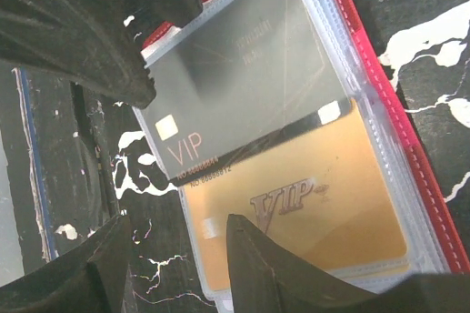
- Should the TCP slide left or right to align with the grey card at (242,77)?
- Right!
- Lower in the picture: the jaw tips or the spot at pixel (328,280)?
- The spot at pixel (328,280)
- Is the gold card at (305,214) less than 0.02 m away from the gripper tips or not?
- no
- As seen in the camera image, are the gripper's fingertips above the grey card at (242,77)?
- No
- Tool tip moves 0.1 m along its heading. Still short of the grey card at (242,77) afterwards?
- no
